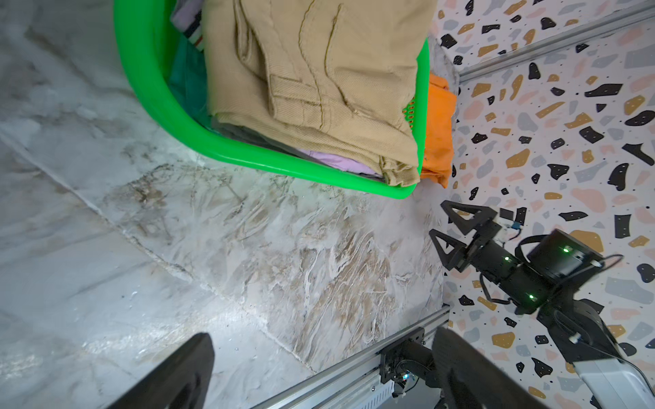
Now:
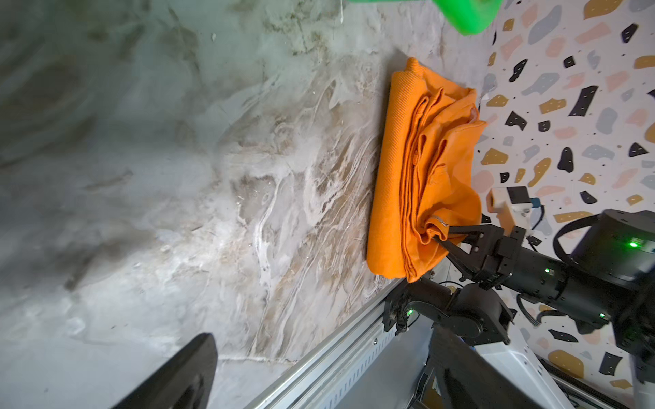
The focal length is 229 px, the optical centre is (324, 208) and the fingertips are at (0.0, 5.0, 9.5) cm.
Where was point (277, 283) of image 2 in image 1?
[311, 308]
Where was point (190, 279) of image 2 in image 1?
[278, 292]
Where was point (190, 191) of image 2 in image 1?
[286, 251]
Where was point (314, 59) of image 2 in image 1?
[338, 199]
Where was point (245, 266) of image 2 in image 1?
[299, 292]
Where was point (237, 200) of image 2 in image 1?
[300, 258]
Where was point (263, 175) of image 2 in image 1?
[312, 248]
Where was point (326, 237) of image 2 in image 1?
[339, 287]
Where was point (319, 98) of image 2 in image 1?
[339, 215]
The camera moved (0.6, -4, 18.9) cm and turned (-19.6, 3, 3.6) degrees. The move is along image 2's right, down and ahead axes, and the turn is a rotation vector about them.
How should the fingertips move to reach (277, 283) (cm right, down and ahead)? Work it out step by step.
Same point in image 1: (311, 308)
Lens distortion: small, but non-square pixels can throw off triangulation
Depth by eye: about 19.6 cm
Right of the camera: about -4.0 cm
Down from the camera: about 6.0 cm
Offset = (right, down, depth) - fingertips = (-4.0, 6.0, 19.6) - (0.0, 5.0, 9.5) = (-4.0, 1.0, 10.1) cm
Is that point where the fingertips would close? no
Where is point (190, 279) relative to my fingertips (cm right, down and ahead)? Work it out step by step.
Same point in image 1: (278, 292)
Lens distortion: small
With the camera's turn undone = (278, 292) rotated by (19.6, -3, -3.6) degrees = (271, 214)
Disparity in x = 271 - 190 = 81 px
Pixels from centre = 271 - 324 = -53 px
Depth = (focal length * move right - pixels from centre * move ahead) / disparity = (229 * 0.6 - (-53) * 18.9) / 81 = (137.4 - (-1001.7)) / 81 = 1139.1 / 81 = 14.1 cm
Right of the camera: about -8.2 cm
Down from the camera: about 4.1 cm
Offset = (right, down, depth) - fingertips = (-8.2, 4.1, 14.1) - (0.0, 5.0, 9.5) = (-8.2, -0.9, 4.6) cm
Is that point where the fingertips would close? no
